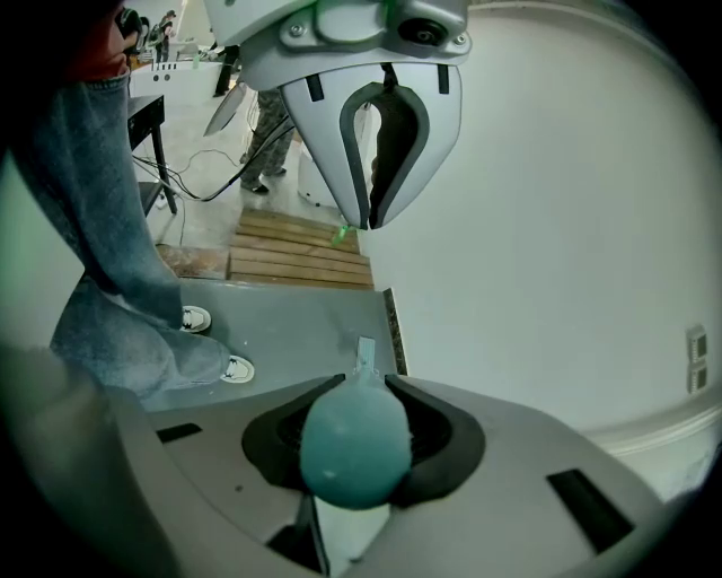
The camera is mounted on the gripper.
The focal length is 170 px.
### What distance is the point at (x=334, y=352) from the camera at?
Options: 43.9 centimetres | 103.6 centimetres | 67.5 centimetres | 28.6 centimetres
103.6 centimetres

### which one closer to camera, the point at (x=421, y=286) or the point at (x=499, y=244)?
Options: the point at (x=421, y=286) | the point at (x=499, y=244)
the point at (x=499, y=244)

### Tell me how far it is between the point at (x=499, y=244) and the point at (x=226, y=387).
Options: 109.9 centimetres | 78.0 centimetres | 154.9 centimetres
154.9 centimetres

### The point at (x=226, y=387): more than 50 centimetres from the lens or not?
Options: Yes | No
Yes

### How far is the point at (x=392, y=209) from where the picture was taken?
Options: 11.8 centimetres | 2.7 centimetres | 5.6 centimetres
11.8 centimetres

